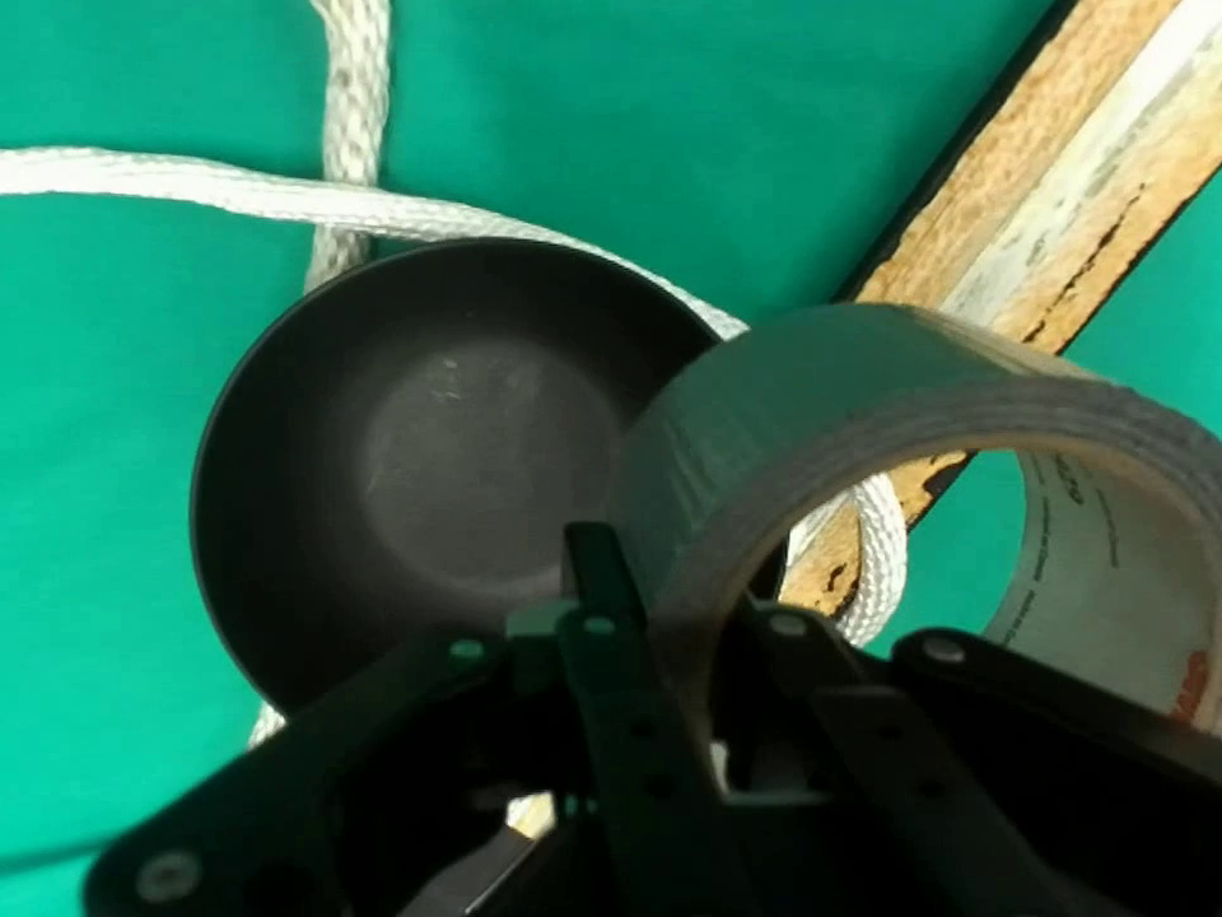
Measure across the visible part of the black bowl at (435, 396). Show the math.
Actual size ≈ 15.6 cm
Edge pixels: (265, 695), (543, 245)
Size in pixels = sqrt((543 - 265)^2 + (695 - 245)^2) = 529 px
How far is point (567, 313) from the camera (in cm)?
28.7
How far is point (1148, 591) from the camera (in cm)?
15.1
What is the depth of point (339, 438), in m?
0.314
